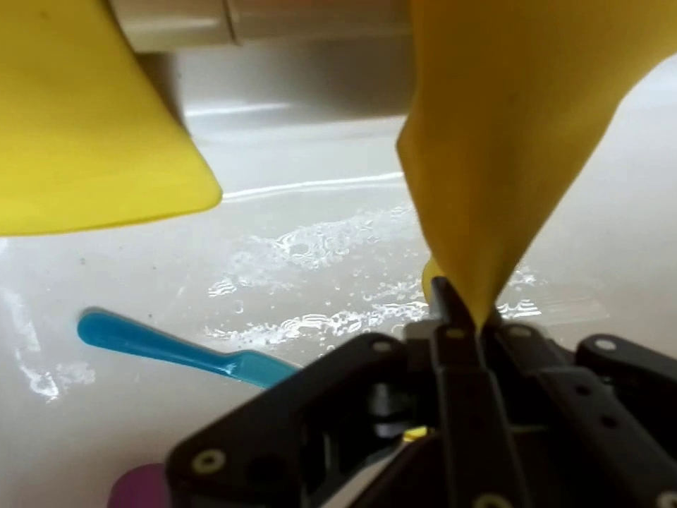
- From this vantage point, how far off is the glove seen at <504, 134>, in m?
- Looks like 0.124 m.
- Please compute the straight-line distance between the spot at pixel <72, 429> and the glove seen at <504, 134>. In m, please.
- About 0.363 m apart.
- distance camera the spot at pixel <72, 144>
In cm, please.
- I'd say 13.9 cm.
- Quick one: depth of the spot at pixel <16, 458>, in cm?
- 35.5 cm, roughly.
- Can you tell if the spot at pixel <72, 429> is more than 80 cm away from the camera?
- no
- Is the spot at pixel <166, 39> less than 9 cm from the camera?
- no
